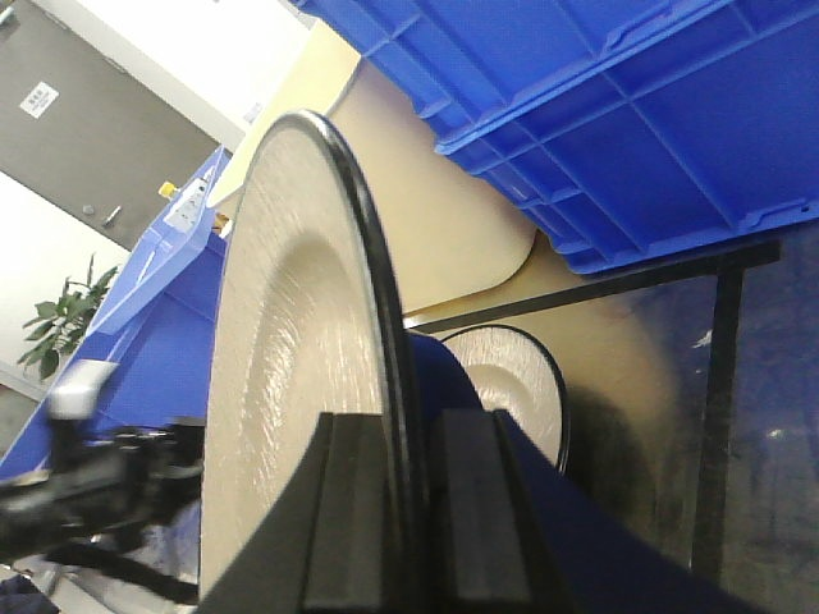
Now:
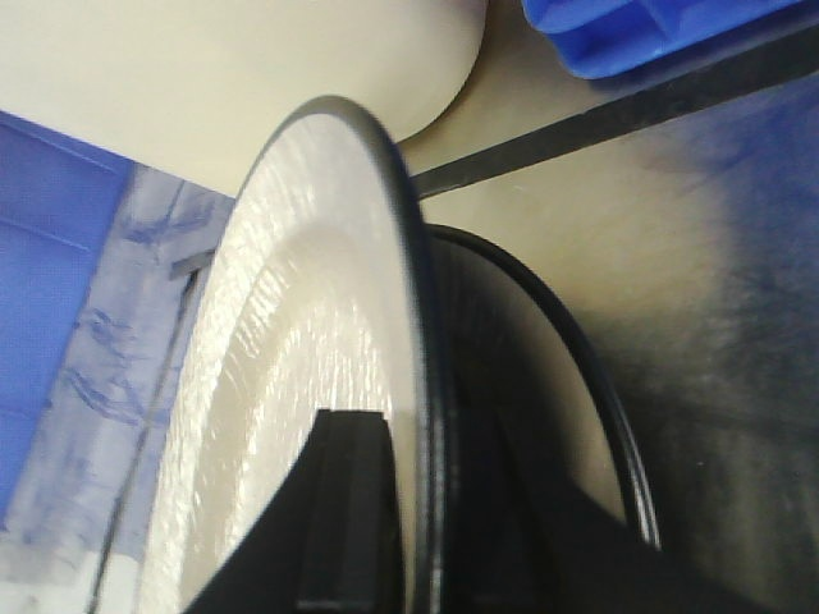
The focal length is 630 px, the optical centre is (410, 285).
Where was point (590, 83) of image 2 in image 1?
[578, 276]
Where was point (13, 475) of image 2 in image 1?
hidden
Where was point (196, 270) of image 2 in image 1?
hidden
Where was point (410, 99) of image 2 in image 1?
[492, 271]
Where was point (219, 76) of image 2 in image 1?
[399, 249]
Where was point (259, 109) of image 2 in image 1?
[413, 266]
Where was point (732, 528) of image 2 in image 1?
[607, 444]
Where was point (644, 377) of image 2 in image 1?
[584, 396]
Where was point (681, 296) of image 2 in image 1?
[602, 364]
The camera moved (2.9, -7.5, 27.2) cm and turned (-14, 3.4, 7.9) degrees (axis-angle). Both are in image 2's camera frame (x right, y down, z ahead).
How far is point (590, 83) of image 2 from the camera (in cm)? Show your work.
Same point in image 1: (578, 276)
Lens distortion: small
Without the rotation = (578, 276) rotated by (14, -3.4, -7.9) degrees = (530, 99)
Shift in x = 530 − 590 = -60 px
Pixels from centre = 530 − 410 = 120 px
Depth = (focal length × move right − pixels from centre × move ahead) ÷ shift = (630 × 2.9 − 120 × 27.2) ÷ (-60) = (1827 − 3264) ÷ (-60) = -1437 ÷ (-60) = 23.9 cm
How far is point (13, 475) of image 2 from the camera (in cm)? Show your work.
Same point in image 1: hidden, so can't triangulate
Depth by eye ≈ 65.1 cm
